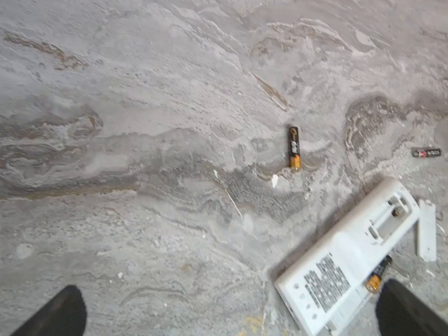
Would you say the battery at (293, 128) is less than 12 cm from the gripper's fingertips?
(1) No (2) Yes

(1) No

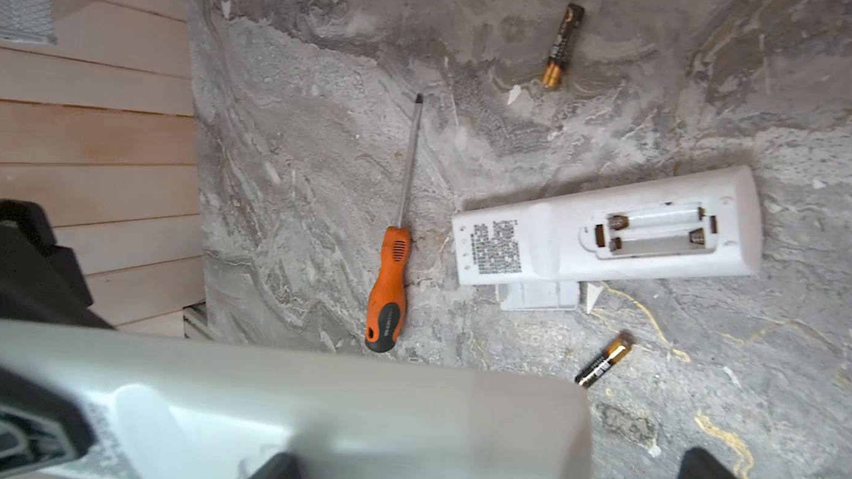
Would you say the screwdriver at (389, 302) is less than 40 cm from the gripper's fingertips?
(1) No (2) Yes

(2) Yes

